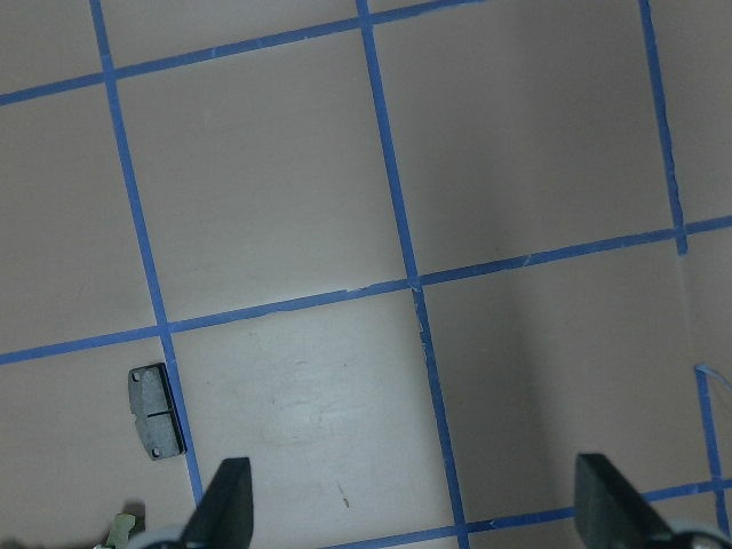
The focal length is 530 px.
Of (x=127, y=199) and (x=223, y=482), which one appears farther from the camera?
(x=127, y=199)

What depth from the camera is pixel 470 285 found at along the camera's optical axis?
0.486 m

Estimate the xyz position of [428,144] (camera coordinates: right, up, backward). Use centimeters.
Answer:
(5.2, 11.7, -47.9)

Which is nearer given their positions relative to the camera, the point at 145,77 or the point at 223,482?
the point at 223,482

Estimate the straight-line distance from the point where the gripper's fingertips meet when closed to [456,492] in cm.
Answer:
37.6

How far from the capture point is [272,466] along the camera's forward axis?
0.504 meters

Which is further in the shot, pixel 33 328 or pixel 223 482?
pixel 33 328

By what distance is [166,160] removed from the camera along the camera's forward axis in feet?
1.602

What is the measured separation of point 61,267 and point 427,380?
0.360m

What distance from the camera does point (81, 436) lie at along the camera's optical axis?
1.666 feet

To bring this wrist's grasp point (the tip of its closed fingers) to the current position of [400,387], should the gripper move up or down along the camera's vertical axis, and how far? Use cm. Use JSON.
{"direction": "down", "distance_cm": 4.8}

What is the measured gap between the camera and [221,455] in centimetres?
50.5

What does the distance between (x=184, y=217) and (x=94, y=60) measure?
0.166m

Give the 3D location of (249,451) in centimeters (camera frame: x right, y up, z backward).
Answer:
(-11.5, -16.9, -50.3)

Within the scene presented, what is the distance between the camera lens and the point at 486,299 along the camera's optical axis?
48.7cm

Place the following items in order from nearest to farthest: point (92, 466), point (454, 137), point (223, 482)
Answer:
point (223, 482)
point (454, 137)
point (92, 466)

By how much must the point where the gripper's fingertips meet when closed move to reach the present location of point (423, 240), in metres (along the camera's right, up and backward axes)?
(0.037, 0.089, -0.325)

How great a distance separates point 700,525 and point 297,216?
47.2 centimetres

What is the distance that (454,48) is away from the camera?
473 millimetres

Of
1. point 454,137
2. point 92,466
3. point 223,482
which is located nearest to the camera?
point 223,482

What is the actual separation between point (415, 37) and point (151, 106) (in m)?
0.249

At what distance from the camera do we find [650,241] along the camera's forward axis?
18.83 inches

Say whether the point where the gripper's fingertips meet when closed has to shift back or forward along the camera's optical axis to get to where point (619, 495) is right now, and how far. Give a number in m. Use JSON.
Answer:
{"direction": "back", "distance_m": 0.040}

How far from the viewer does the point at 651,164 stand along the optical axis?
1.555 feet

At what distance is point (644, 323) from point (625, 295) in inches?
1.23

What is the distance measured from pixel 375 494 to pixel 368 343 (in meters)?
0.145

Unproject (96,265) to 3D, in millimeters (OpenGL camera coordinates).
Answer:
(-258, 7, -497)
